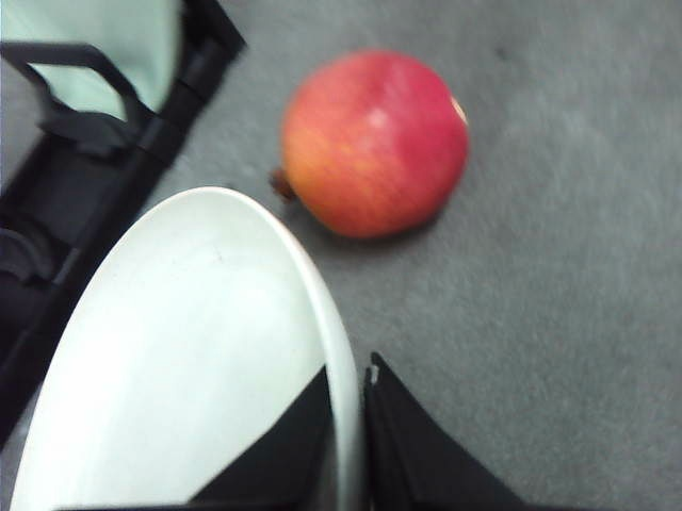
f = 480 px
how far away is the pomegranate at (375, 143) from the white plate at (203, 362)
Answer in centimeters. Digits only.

11

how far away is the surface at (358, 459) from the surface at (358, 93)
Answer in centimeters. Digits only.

13

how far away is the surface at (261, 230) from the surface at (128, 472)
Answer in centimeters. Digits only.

12

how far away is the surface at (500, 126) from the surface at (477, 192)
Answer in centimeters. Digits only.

4

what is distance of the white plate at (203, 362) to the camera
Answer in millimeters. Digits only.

199

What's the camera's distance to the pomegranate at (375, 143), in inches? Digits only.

7

